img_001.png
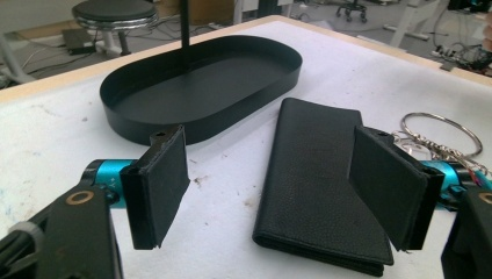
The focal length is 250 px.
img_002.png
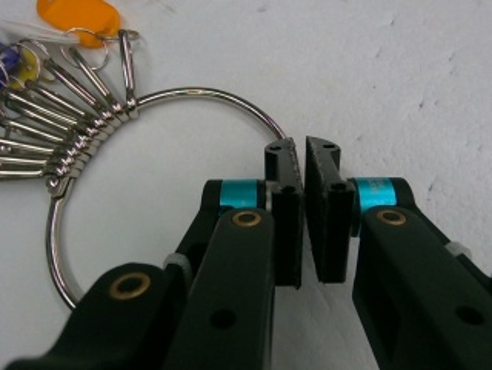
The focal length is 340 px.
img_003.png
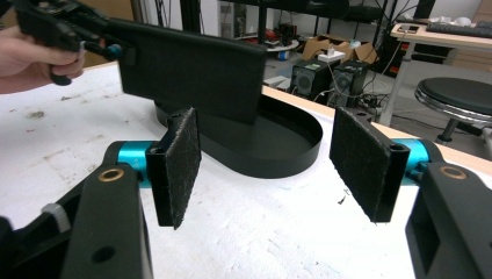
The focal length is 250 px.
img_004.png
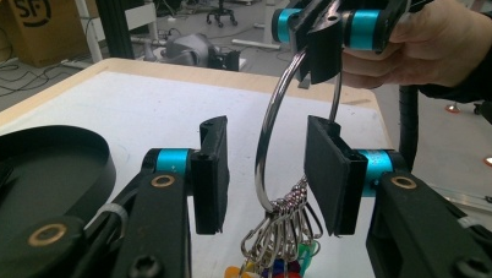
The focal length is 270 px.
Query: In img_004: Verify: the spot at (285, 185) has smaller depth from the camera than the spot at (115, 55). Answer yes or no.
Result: yes
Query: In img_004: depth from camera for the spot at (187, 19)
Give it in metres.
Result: 3.31
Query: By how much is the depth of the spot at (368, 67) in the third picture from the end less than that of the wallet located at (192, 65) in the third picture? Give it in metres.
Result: 0.18
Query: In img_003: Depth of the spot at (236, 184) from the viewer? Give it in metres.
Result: 0.30
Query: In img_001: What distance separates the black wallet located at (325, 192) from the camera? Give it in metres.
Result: 0.21
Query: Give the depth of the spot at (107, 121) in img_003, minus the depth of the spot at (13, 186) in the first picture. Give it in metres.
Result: 0.20
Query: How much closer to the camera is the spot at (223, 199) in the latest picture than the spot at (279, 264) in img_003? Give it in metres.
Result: 0.12
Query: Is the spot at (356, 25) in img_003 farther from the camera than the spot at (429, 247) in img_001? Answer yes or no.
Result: yes
